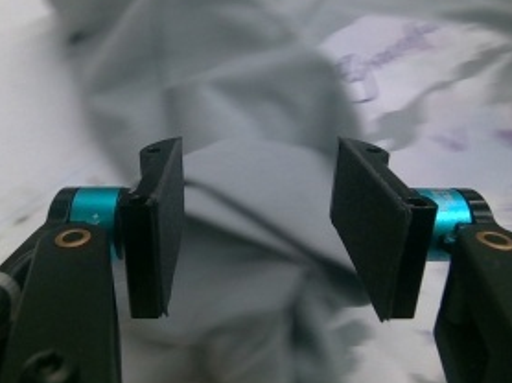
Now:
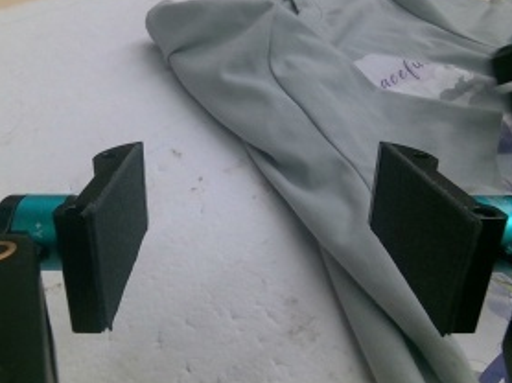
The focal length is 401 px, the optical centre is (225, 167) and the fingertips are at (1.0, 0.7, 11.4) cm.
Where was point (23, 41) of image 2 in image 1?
out of view
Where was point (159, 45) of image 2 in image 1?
[64, 19]
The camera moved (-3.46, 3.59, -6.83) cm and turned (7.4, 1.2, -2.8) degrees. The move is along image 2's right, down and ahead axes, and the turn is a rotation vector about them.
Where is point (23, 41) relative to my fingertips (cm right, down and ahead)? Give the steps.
In image 1: out of view, so can't triangulate
Depth ≈ 29.8 cm
Right of the camera ≈ -15.1 cm
Down from the camera ≈ -9.5 cm
From the fingertips = (right, down, depth) − fingertips = (-15.1, -9.5, 29.8) − (1.0, 0.7, 11.4) = (-16.1, -10.2, 18.4) cm
If I closed now, would that point be between the fingertips? no
